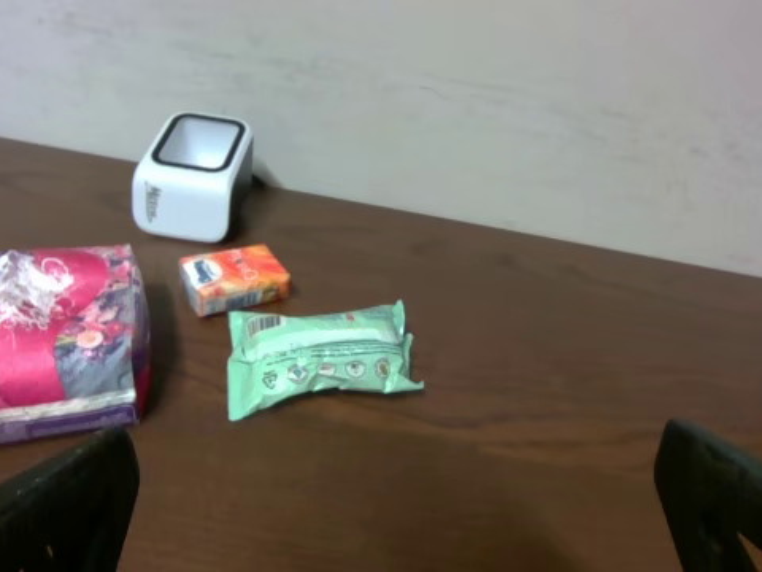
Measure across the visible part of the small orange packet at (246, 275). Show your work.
Physical size ≈ 7.4 cm
Opposite edges: (185, 288), (283, 268)
Size in pixels = √((283 - 185)² + (288 - 268)²) = 100 px
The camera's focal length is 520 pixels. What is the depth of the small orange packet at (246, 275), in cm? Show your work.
Depth = focal length · physical size / size in pixels = 520 · 7.4 / 100 = 38.5 cm
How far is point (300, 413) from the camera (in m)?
0.319
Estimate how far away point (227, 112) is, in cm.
57.7
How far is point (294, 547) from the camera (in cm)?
24.6
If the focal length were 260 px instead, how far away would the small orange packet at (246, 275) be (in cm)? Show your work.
Depth = focal length · physical size / size in pixels = 260 · 7.4 / 100 = 19.2 cm
